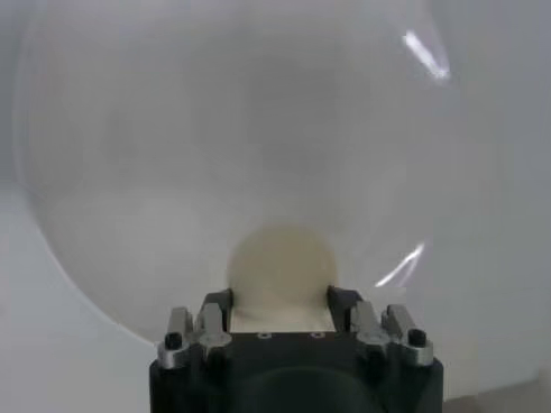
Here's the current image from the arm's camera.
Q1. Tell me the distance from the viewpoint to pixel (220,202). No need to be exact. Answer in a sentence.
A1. The camera is 269 mm from pixel (220,202).

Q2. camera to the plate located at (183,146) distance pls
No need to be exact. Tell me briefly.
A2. Maybe 255 mm.

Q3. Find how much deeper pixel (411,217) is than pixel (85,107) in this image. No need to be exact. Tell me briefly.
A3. by 85 mm

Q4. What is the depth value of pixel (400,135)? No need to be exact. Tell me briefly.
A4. Maybe 301 mm.

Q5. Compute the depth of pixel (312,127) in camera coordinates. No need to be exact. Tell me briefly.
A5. Maybe 282 mm.

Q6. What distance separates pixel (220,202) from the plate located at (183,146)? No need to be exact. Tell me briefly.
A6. 47 mm

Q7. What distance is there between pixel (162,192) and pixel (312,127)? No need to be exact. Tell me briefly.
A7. ~121 mm

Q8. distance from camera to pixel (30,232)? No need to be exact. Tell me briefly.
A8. Estimated at 236 mm.

